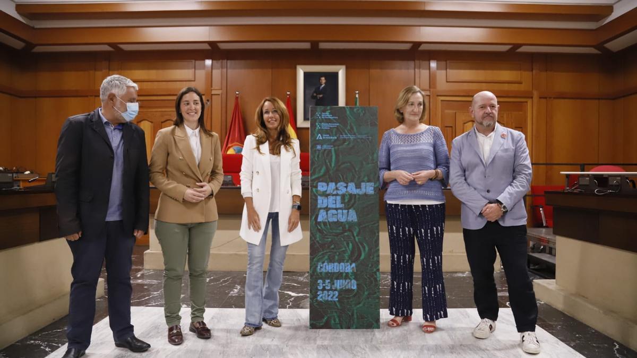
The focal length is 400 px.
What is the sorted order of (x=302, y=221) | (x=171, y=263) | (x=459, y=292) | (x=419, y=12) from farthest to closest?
(x=419, y=12), (x=302, y=221), (x=459, y=292), (x=171, y=263)

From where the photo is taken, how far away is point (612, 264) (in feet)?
8.41

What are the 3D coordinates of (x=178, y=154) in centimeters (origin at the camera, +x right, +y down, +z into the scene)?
(-77, -13, 217)

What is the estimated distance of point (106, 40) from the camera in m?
5.78

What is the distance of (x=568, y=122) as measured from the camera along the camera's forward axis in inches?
253

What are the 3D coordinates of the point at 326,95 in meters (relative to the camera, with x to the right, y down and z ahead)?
(0.12, -1.30, 6.22)

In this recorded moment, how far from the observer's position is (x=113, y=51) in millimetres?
6301

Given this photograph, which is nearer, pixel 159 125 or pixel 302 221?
pixel 302 221

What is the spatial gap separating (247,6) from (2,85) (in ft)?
13.2

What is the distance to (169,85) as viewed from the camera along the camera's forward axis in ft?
20.8

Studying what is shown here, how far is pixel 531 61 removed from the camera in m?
6.34

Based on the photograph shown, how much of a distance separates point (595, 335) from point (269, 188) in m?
2.23

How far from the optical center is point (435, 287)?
229cm

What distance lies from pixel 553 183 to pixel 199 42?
5929 millimetres

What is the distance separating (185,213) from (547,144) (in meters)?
6.14

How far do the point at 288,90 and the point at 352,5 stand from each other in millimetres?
1611

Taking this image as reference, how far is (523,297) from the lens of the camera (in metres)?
2.12

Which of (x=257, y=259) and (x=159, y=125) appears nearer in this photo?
(x=257, y=259)

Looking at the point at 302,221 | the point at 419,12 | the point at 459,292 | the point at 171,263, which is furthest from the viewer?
the point at 419,12

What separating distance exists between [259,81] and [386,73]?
2014 millimetres

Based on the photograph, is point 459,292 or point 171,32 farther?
point 171,32

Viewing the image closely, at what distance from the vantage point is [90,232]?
194 centimetres

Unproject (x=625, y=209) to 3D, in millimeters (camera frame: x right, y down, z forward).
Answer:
(1877, 188, 2432)
